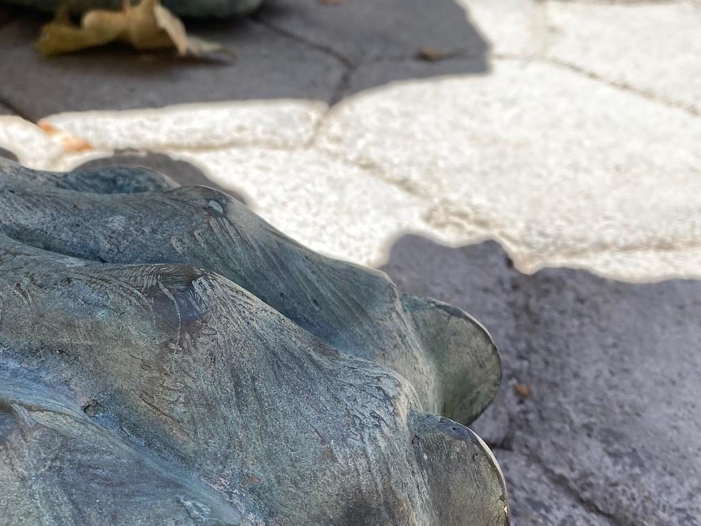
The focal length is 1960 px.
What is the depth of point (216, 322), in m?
0.62
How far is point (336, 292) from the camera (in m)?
0.66
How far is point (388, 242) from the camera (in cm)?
84.5
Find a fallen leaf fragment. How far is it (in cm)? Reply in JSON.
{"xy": [127, 29], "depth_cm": 99.1}
